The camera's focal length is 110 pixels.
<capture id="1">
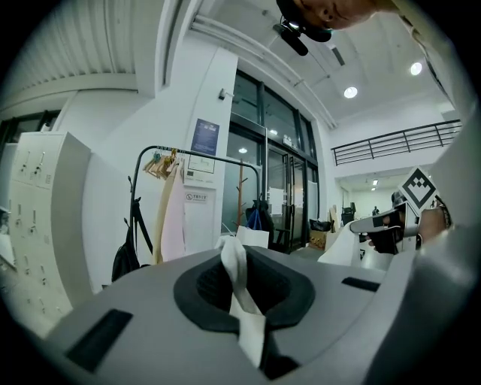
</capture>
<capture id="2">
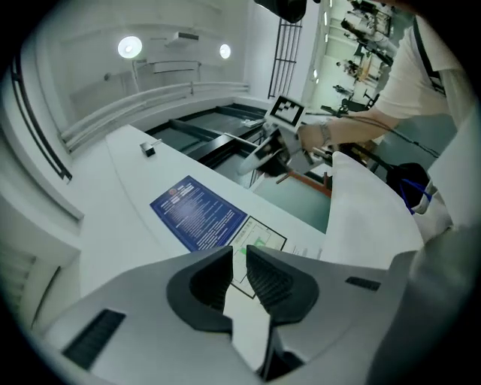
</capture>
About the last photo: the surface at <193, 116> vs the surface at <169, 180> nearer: surface at <169, 180>
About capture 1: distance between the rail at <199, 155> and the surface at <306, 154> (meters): 3.38
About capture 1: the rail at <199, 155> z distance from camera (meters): 0.89
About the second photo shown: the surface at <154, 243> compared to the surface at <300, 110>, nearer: surface at <300, 110>
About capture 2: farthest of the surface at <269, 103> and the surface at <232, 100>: surface at <232, 100>
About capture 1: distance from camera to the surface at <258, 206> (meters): 1.11
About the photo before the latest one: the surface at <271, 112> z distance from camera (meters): 2.81
